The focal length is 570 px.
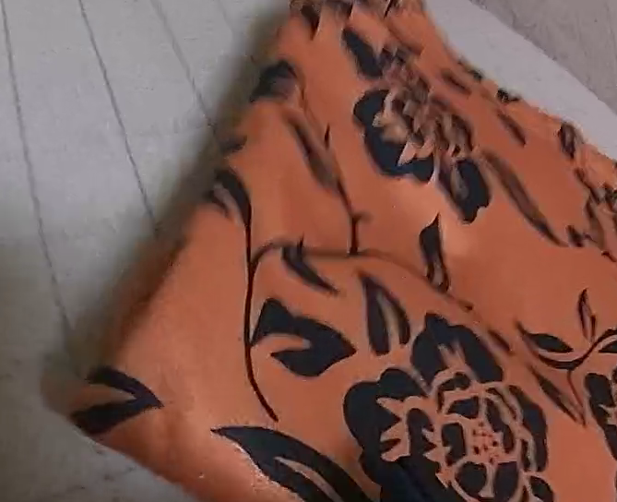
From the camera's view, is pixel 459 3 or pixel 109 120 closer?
pixel 109 120

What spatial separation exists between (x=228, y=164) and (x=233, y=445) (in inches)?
2.88

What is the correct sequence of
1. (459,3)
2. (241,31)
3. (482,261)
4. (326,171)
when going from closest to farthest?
1. (326,171)
2. (482,261)
3. (241,31)
4. (459,3)

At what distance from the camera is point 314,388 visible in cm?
13.0

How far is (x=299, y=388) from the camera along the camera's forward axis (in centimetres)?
12.7

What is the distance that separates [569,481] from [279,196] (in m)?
0.123

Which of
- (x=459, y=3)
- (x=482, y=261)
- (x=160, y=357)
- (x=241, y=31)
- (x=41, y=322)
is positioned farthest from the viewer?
(x=459, y=3)

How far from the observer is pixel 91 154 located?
0.175 meters

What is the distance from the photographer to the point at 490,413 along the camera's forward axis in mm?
151

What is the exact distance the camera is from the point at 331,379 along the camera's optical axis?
135 mm

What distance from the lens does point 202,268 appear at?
4.91 inches

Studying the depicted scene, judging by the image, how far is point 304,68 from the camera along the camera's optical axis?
19.1 cm

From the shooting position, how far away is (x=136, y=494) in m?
0.124

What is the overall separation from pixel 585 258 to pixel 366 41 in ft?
0.420

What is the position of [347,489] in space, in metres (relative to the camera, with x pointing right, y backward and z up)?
(0.010, -0.119, -0.052)

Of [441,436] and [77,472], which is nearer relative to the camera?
[77,472]

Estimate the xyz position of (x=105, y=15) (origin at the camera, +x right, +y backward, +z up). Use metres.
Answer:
(-0.082, -0.220, 0.104)

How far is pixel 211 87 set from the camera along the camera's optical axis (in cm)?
21.8

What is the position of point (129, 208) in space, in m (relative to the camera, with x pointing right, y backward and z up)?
(-0.054, -0.169, 0.014)

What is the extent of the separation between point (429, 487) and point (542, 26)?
48.9cm

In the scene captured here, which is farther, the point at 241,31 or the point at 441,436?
the point at 241,31

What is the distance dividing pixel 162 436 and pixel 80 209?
0.082m

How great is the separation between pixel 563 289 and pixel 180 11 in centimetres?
20.2
